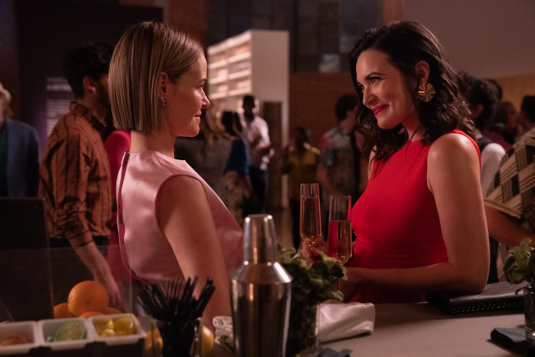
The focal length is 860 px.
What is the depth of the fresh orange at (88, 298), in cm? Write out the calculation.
Opposite edges: (67, 299), (108, 299)
Actual span ≈ 7.5 cm
Apparent span = 108 − 67 = 41 px
Depth = focal length × actual span ÷ apparent span = 860 × 7.5 ÷ 41 = 157.3 cm
